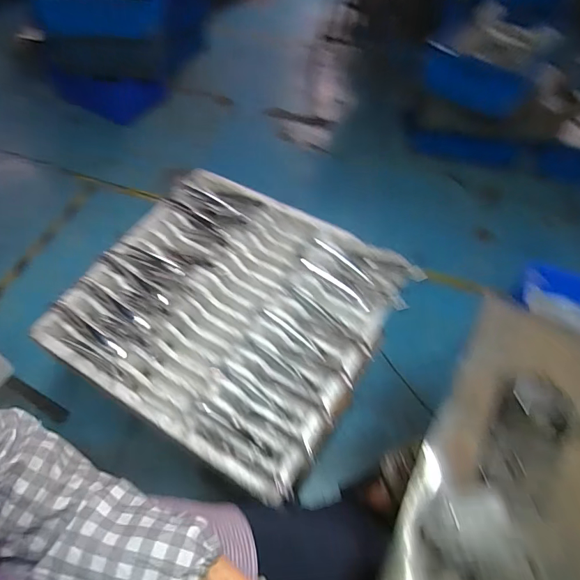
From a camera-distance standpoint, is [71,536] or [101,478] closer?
[71,536]

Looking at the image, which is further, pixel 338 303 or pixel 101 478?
pixel 338 303

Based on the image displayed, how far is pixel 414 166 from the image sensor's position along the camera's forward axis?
6.945ft

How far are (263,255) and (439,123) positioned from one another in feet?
5.050

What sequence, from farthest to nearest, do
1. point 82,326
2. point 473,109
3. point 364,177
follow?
1. point 364,177
2. point 473,109
3. point 82,326

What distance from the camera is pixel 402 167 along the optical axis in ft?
7.008

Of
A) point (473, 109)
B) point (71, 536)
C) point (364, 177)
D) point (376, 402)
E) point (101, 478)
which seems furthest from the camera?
point (364, 177)

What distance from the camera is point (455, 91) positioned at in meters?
2.017

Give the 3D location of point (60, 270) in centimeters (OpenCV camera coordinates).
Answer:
(-93.0, -8.0, 162.1)

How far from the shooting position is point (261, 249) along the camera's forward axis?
0.927 meters

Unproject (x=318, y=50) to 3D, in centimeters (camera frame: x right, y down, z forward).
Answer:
(16.5, -144.3, 259.1)

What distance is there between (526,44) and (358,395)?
1647 millimetres

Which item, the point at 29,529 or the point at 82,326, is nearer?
the point at 29,529

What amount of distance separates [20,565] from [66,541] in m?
0.088

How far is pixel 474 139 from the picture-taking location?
6.519ft

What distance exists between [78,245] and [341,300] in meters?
1.312

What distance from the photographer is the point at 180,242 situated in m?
0.929

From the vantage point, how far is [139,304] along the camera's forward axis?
2.748ft

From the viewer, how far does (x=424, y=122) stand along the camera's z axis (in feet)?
6.870

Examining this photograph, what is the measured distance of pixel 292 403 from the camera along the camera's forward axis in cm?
72.9

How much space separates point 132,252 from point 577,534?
0.824m

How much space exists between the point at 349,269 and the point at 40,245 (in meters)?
1.400

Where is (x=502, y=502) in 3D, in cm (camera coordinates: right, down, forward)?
(18.8, 19.0, 38.0)
